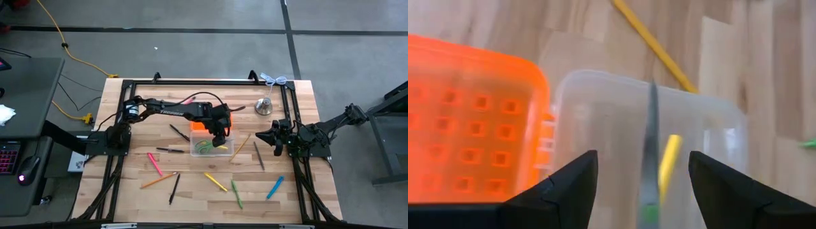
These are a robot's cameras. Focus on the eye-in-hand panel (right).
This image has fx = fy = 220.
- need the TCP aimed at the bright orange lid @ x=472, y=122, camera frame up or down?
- To line up on the bright orange lid @ x=472, y=122, the camera view shows the gripper should go up.
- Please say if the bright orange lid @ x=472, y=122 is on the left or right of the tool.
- For alignment with the bright orange lid @ x=472, y=122, the direction of travel is left.
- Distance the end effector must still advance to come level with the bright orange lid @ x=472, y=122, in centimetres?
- The approach-axis offset between the TCP and the bright orange lid @ x=472, y=122 is 2.9 cm.
